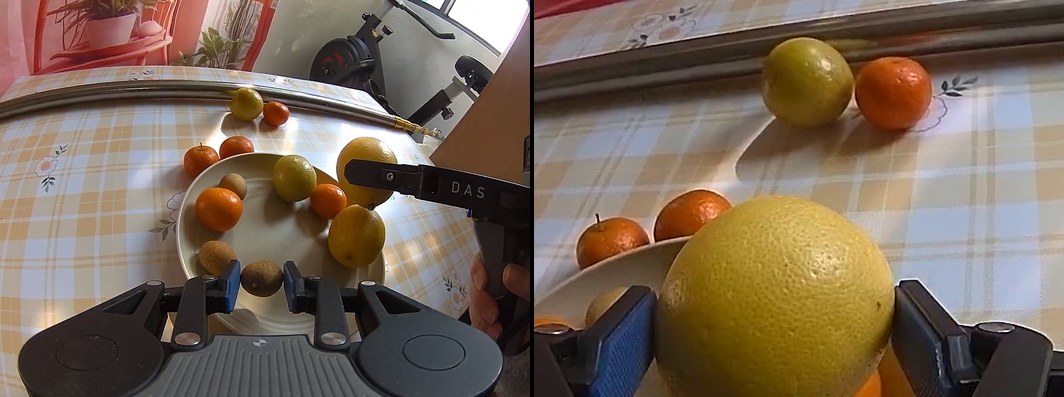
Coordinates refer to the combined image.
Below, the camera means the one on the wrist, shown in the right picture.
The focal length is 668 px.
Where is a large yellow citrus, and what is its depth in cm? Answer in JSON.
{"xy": [774, 321], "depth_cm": 11.4}
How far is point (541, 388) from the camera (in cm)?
7.7
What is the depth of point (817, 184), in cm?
32.0
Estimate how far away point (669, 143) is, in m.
0.384
